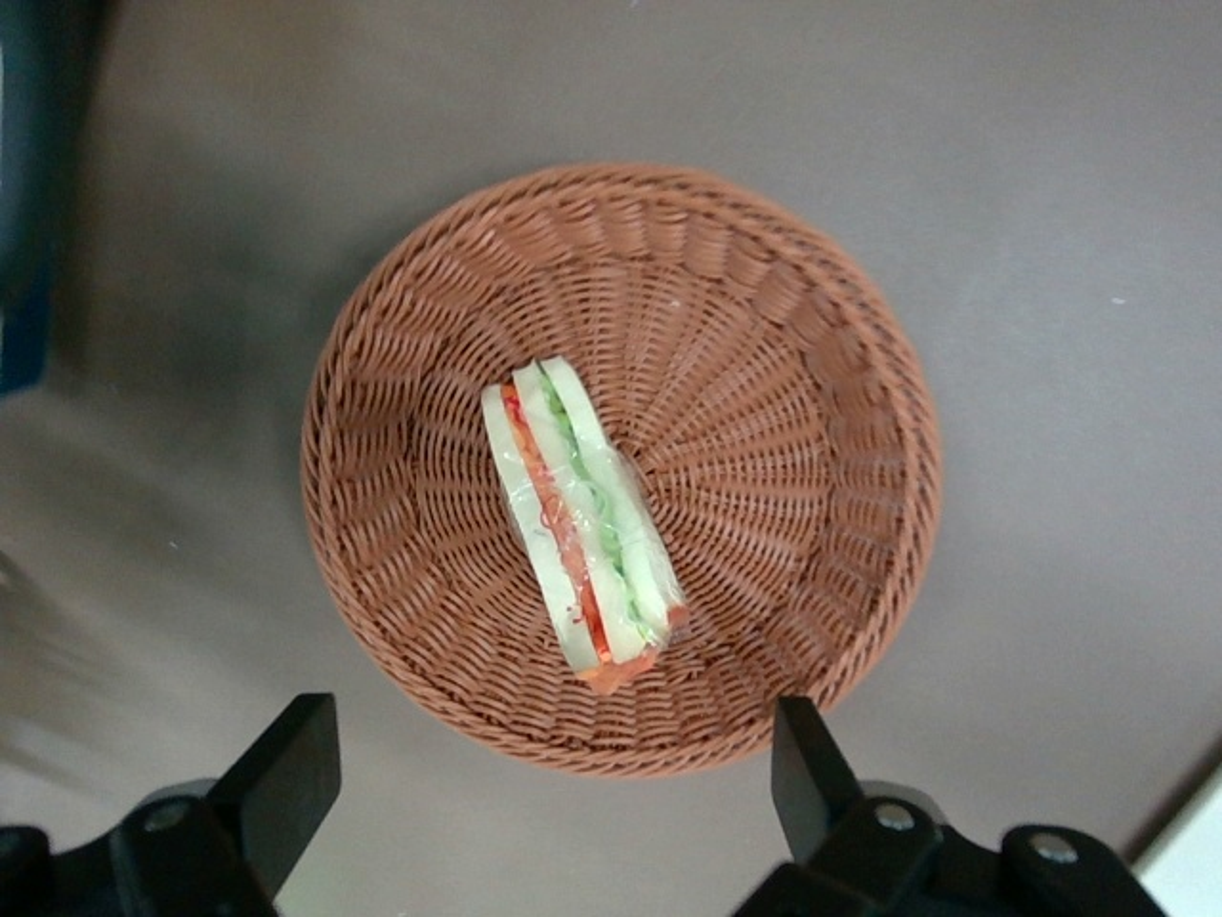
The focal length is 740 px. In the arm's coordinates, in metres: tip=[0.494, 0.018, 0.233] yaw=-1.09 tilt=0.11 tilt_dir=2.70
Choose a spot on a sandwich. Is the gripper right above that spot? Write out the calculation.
Sandwich: at (581, 522)
Going straight down, the gripper lands at: (615, 512)
Offset right in the image ≈ -0.014 m
Offset up in the image ≈ -0.003 m
Image right, in the arm's axes = (cos(yaw), sin(yaw)) = (cos(-1.09), sin(-1.09)) = (0.462, -0.887)
Image up, in the arm's axes = (-sin(yaw), cos(yaw)) = (0.887, 0.462)
Move = offset right × image right + offset up × image up = -0.014 × (0.462, -0.887) + (-0.003) × (0.887, 0.462) = (-0.009, 0.011) m
Goal = tip + move = (0.494, 0.018) + (-0.009, 0.011) = (0.485, 0.029) m
Length of the move = √((-0.009)² + 0.011²) = 0.014 m
Lined up (within 0.02 m)? 0.014 < 0.02, so yes
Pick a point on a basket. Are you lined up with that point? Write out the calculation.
Basket: at (802, 344)
Going straight down, the gripper lands at: (615, 512)
Offset right in the image ≈ 0.085 m
Offset up in the image ≈ 0.063 m
Image right, in the arm's axes = (cos(yaw), sin(yaw)) = (cos(-1.09), sin(-1.09)) = (0.462, -0.887)
Image up, in the arm's axes = (-sin(yaw), cos(yaw)) = (0.887, 0.462)
Move = offset right × image right + offset up × image up = 0.085 × (0.462, -0.887) + 0.063 × (0.887, 0.462) = (0.095, -0.046) m
Goal = tip + move = (0.494, 0.018) + (0.095, -0.046) = (0.589, -0.028) m
Length of the move = √(0.095² + (-0.046)²) = 0.106 m
Lined up (within 0.02 m)? 0.106 ≥ 0.02, so no
